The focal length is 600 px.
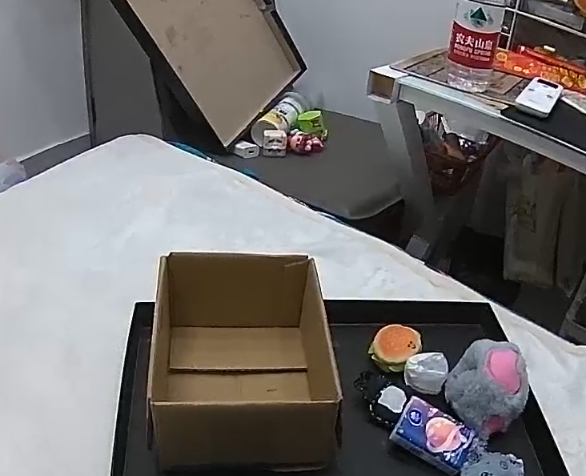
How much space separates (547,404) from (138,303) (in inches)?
18.02

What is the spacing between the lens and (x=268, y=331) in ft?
2.08

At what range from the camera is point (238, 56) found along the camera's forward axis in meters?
1.17

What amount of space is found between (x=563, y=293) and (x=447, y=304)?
0.46m

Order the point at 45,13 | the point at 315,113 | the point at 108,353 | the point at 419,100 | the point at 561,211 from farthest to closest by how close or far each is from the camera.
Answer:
the point at 45,13 → the point at 315,113 → the point at 561,211 → the point at 419,100 → the point at 108,353

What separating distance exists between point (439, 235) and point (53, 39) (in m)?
1.42

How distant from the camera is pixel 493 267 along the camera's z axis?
111.8 cm

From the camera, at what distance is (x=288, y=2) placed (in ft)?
4.40

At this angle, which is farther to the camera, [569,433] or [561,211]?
[561,211]

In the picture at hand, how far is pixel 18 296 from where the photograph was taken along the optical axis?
2.269ft

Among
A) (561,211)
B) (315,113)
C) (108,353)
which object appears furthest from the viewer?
(315,113)

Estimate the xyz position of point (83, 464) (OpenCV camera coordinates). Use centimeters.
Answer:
(-19.1, 19.7, 48.5)

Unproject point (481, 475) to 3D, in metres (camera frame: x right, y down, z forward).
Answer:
(0.172, 0.209, 0.487)

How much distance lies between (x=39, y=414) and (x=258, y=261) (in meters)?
0.27

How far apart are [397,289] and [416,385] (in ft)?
0.59

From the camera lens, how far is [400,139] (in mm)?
852

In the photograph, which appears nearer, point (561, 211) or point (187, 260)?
point (187, 260)

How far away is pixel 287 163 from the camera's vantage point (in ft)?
3.60

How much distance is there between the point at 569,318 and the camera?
3.286 ft

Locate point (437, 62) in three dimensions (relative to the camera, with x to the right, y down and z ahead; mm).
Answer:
(205, -261, 827)

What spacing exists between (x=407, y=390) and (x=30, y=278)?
1.619 ft

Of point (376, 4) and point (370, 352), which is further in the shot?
point (376, 4)

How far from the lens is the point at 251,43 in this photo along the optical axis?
1.20 m
